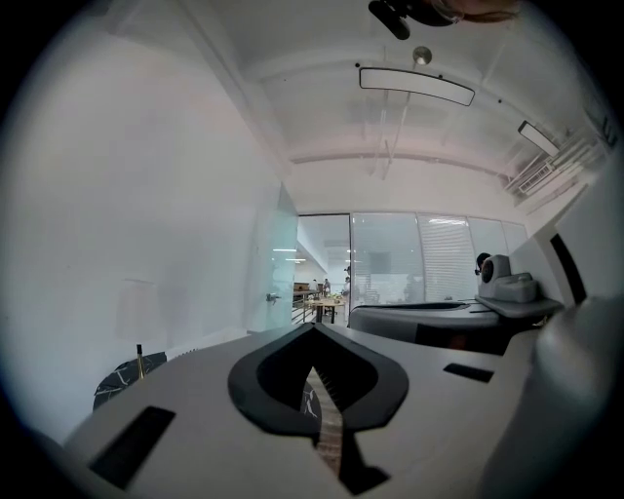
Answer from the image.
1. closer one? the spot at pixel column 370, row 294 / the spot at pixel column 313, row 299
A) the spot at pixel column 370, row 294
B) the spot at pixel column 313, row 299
A)
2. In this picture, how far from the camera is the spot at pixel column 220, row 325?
3 ft
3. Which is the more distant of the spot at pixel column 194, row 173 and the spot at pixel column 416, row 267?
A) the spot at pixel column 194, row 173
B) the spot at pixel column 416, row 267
B)
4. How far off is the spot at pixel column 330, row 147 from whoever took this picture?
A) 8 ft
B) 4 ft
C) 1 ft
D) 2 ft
A)
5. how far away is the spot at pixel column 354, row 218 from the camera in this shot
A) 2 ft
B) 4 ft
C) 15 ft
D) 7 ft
D)
